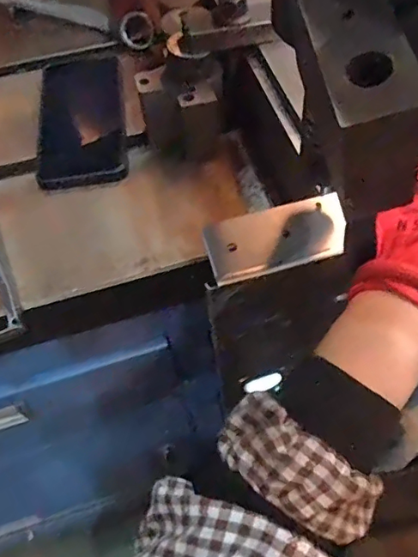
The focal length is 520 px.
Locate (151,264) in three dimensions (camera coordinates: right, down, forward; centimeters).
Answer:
(-4.5, -1.1, 41.4)

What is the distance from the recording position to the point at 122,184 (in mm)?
467

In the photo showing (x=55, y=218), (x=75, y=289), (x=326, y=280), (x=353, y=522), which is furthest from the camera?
(x=55, y=218)

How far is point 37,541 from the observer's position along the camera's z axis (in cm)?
97.0

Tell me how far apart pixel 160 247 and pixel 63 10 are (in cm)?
36.3

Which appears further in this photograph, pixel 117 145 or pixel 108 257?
pixel 117 145

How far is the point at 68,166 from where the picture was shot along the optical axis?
48.0 cm

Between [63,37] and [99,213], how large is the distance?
0.267 meters

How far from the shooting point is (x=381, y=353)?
255 mm

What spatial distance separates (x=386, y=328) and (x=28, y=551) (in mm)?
950

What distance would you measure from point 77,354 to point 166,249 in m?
0.155

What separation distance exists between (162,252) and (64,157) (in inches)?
5.70

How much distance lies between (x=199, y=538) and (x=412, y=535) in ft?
1.035

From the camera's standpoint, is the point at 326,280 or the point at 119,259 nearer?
the point at 326,280

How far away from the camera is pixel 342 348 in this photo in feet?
0.866

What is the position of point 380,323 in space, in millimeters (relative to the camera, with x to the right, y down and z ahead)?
(87, 23, 261)

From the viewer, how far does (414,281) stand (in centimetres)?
26.4

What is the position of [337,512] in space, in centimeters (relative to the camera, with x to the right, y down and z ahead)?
(6.0, 11.0, 24.2)

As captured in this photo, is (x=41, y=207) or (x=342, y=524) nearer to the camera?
(x=342, y=524)

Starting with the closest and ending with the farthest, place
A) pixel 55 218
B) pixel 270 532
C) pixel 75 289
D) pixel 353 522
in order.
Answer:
pixel 270 532
pixel 353 522
pixel 75 289
pixel 55 218

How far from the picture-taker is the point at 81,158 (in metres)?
0.483

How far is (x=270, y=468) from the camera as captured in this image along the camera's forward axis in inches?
9.39

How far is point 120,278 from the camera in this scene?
1.340ft
